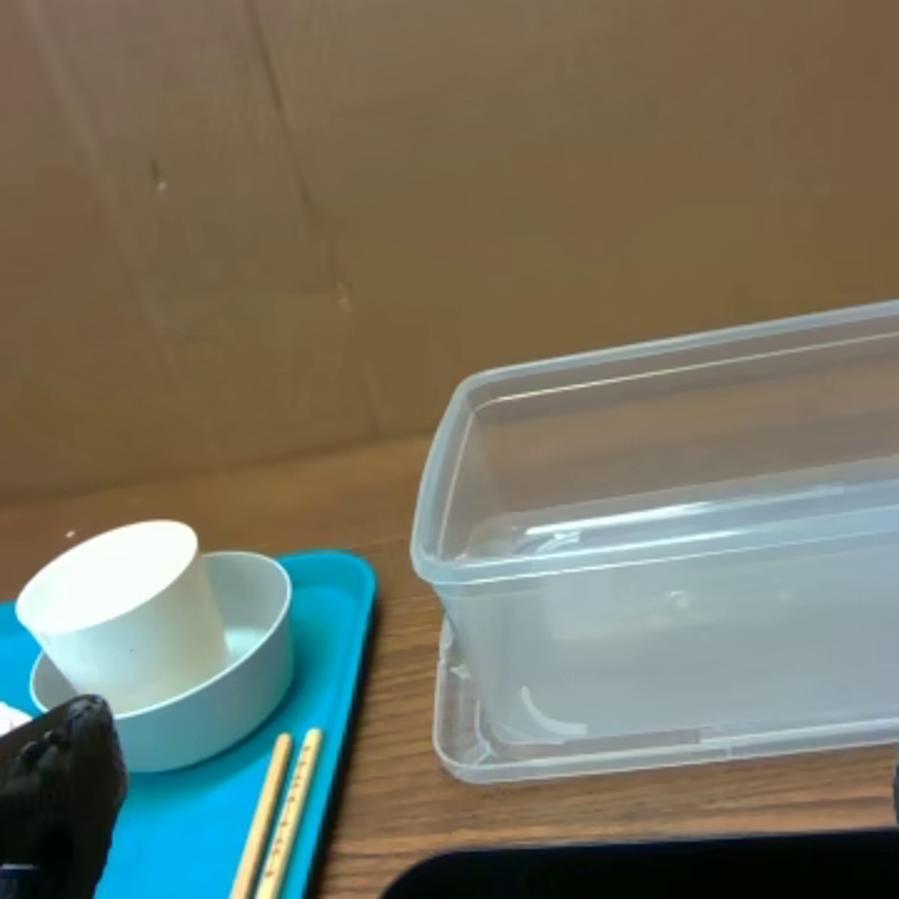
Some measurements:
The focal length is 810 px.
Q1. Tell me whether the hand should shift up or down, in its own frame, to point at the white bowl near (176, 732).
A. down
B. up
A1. A

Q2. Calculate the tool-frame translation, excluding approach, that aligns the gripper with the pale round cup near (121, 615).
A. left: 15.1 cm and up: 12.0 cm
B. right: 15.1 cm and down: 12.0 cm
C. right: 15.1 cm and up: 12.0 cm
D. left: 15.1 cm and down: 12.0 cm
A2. D

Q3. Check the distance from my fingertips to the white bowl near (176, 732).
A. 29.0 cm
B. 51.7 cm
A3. A

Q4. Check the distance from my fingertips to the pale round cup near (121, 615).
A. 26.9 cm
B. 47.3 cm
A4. A

